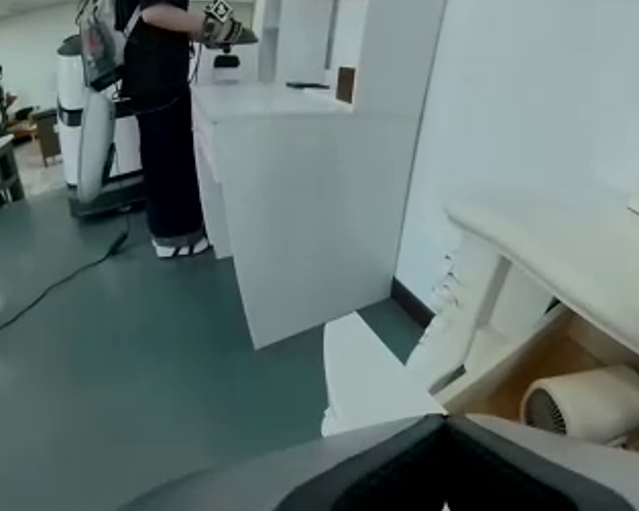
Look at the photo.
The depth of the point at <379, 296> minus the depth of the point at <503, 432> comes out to 1165 mm.
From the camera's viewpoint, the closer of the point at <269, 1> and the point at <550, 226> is the point at <550, 226>.
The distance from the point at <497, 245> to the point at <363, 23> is 711 mm.
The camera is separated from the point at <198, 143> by 1152 mm.
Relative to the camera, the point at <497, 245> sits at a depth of 256 mm.
